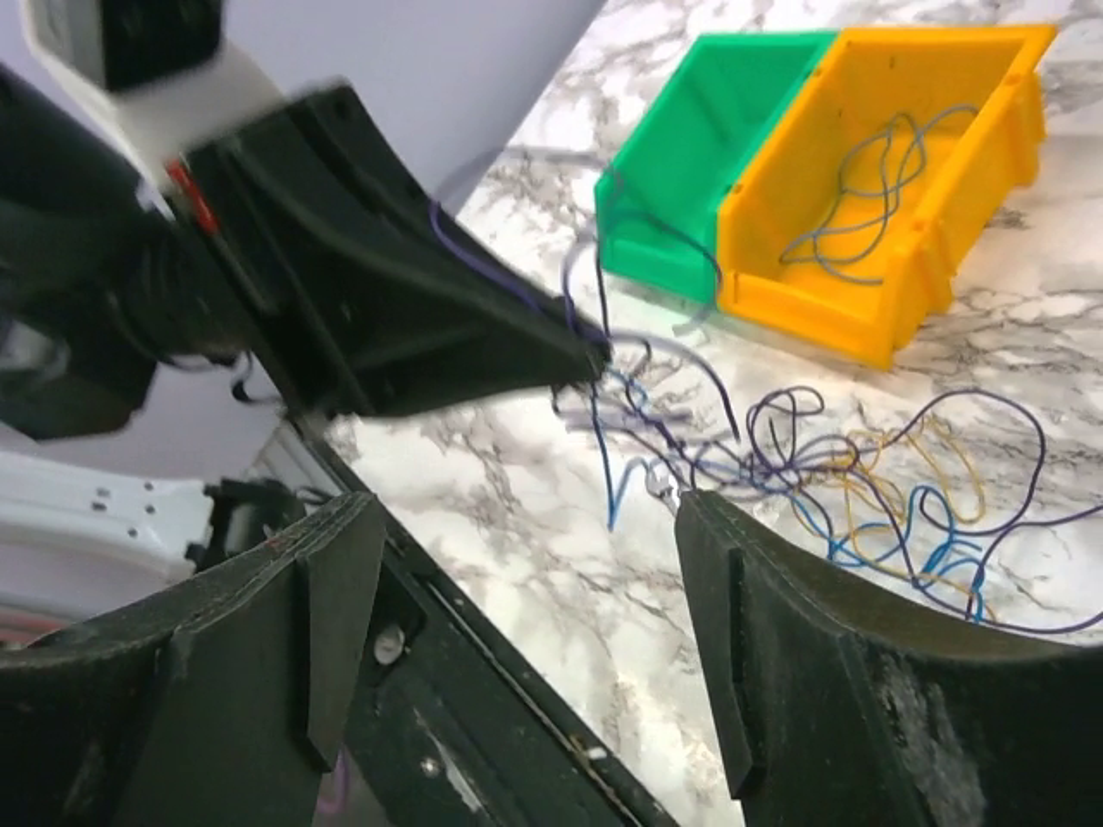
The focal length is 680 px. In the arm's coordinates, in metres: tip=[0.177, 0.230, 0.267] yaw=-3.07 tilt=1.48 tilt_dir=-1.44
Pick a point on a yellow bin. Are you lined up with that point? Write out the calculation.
Yellow bin: at (967, 81)
Spot straight below the gripper: (851, 697)
Offset right in the image ≈ 0.155 m
Offset up in the image ≈ 0.296 m
Image right, in the arm's axes = (cos(yaw), sin(yaw)) = (cos(-3.07), sin(-3.07)) = (-0.997, -0.072)
Image up, in the arm's axes = (-sin(yaw), cos(yaw)) = (0.072, -0.997)
Move = offset right * image right + offset up * image up = 0.155 * (-0.997, -0.072) + 0.296 * (0.072, -0.997) = (-0.133, -0.306) m
Goal = tip + move = (0.177, 0.230) + (-0.133, -0.306) = (0.044, -0.076) m
Distance to move = sqrt((-0.133)^2 + (-0.306)^2) = 0.334 m
Lined up (within 0.02 m)? 0.334 >= 0.02, so no
